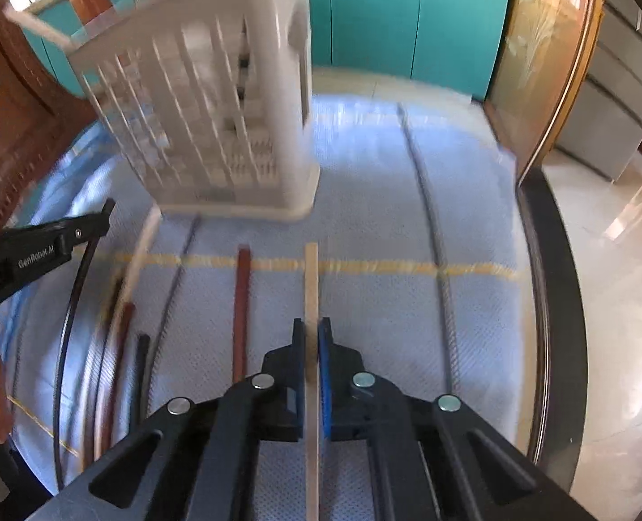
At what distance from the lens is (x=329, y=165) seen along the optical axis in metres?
0.21

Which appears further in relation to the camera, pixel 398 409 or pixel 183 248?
pixel 183 248

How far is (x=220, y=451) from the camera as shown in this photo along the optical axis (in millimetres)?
51

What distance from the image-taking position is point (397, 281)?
16.1cm

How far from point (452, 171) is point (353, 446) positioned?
214 millimetres

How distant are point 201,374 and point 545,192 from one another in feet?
4.13

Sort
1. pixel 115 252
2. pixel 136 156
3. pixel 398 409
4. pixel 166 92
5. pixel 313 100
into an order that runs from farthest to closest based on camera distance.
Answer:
1. pixel 313 100
2. pixel 115 252
3. pixel 136 156
4. pixel 166 92
5. pixel 398 409

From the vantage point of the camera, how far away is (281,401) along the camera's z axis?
76mm

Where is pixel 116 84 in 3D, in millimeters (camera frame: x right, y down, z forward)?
(-116, -100, 99)

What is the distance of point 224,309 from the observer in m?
0.16

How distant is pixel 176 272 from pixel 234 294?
4.9 centimetres

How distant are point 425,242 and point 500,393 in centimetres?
10.8

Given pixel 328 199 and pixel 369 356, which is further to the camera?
pixel 328 199

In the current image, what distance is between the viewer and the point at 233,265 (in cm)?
17.3

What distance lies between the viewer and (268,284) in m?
0.16

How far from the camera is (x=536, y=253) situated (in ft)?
2.23

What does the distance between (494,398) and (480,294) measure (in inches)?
2.59

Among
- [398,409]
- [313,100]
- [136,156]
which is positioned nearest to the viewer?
[398,409]

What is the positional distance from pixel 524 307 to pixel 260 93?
0.21 metres

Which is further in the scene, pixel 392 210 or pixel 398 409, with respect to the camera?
pixel 392 210

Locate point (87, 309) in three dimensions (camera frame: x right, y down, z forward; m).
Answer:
(-0.179, 0.038, 0.152)

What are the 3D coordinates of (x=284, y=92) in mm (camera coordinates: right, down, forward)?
(-17, -81, 114)

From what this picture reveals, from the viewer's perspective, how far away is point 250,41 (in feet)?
0.28
